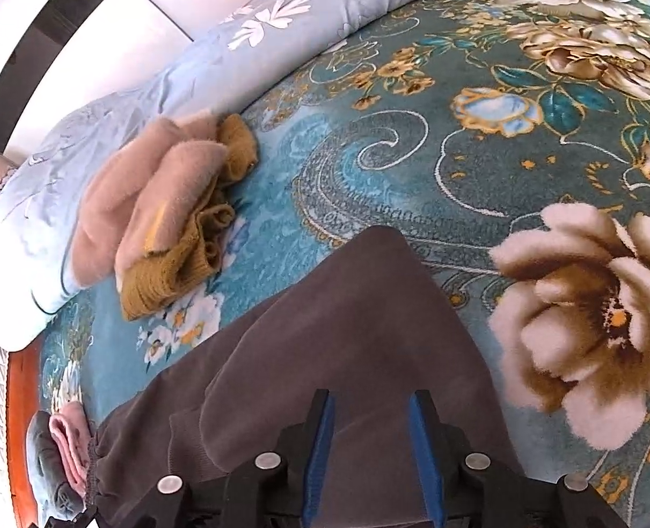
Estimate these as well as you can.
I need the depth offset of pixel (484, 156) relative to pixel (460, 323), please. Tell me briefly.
0.047 m, approximately.
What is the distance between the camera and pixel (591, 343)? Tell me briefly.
Maybe 0.137 m.
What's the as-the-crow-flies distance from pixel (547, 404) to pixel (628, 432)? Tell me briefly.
0.056 m or so.
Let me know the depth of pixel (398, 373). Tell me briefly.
Roughly 0.178 m.
